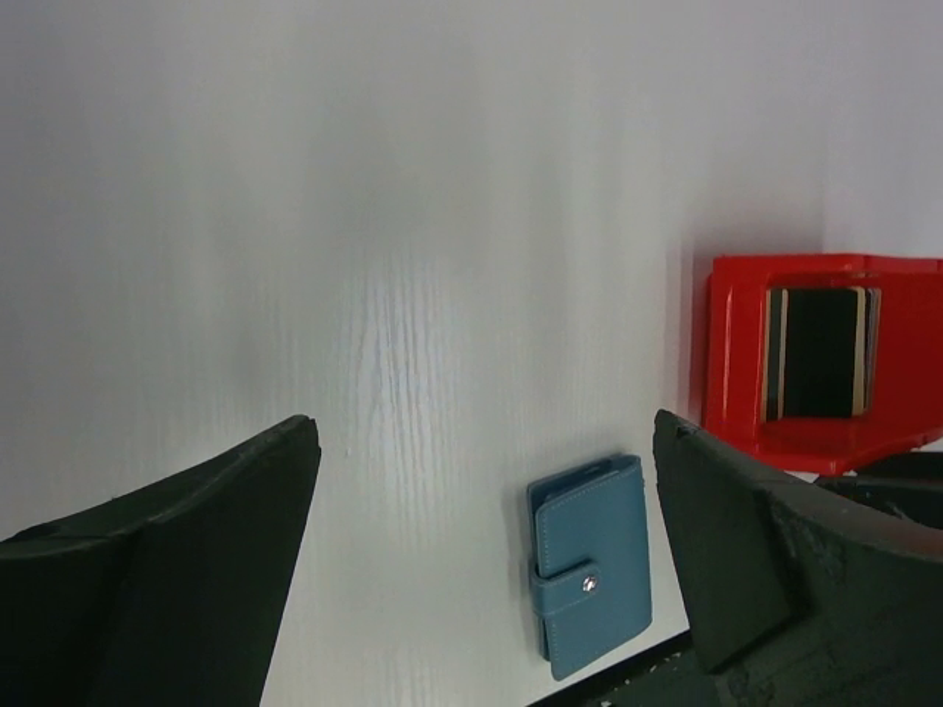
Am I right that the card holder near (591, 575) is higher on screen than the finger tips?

no

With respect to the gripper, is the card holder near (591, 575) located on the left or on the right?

right

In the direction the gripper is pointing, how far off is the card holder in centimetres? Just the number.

2.5

